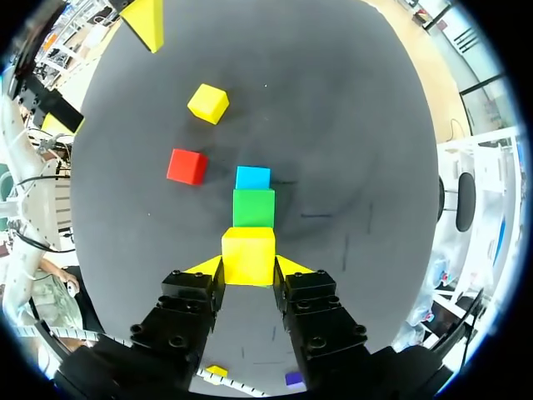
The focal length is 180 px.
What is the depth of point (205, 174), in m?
0.19
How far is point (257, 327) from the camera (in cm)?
19.0
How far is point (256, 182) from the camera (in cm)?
15.5
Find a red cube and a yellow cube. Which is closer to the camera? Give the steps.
Red cube: pixel (187, 167), depth ≈ 15.8 cm
Yellow cube: pixel (248, 247), depth ≈ 9.7 cm
Comparison: 9.7 < 15.8
Closer: yellow cube
